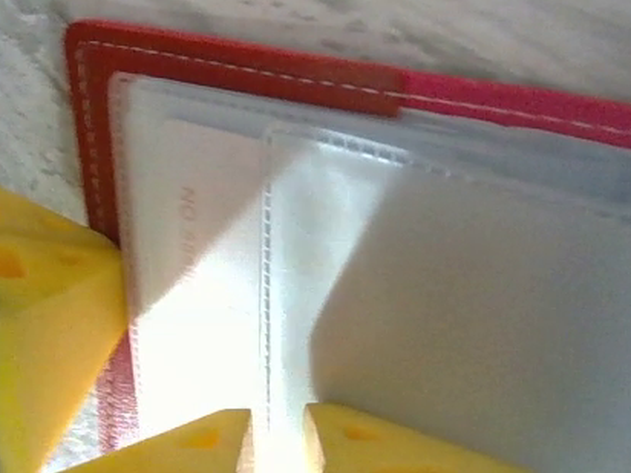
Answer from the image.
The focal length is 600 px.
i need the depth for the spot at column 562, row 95 The estimated depth of the spot at column 562, row 95 from the camera is 68 mm.
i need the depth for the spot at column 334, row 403 The estimated depth of the spot at column 334, row 403 from the camera is 92 mm.
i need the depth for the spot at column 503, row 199 The estimated depth of the spot at column 503, row 199 from the camera is 71 mm.
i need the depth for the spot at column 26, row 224 The estimated depth of the spot at column 26, row 224 from the camera is 100 mm.
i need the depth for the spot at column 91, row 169 The estimated depth of the spot at column 91, row 169 from the camera is 103 mm.
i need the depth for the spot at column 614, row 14 The estimated depth of the spot at column 614, row 14 from the camera is 63 mm.
